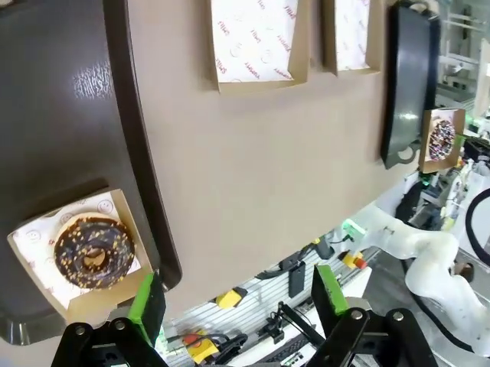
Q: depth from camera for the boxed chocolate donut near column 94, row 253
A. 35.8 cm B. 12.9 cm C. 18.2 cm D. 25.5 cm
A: D. 25.5 cm
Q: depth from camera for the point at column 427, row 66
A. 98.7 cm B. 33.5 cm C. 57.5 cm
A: C. 57.5 cm
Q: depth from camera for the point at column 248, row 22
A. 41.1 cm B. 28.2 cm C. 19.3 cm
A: B. 28.2 cm
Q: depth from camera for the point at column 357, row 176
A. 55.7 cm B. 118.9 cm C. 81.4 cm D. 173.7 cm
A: A. 55.7 cm
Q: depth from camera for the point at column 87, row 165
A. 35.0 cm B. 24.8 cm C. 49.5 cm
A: B. 24.8 cm
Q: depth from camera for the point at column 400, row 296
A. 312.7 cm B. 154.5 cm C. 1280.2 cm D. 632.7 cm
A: A. 312.7 cm
